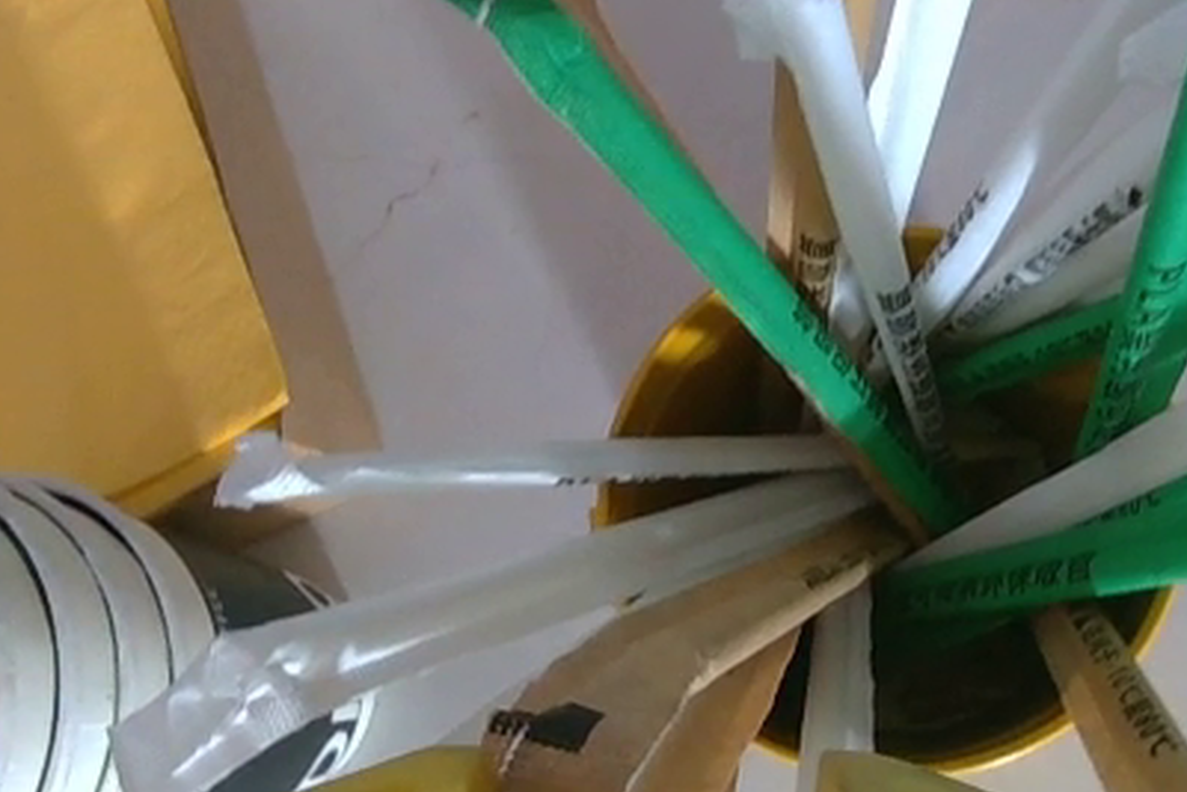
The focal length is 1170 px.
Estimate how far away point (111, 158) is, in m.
0.317
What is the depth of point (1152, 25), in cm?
12.9
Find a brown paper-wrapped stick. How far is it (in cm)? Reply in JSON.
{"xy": [1161, 790], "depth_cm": 13.7}
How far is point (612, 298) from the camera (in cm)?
33.4
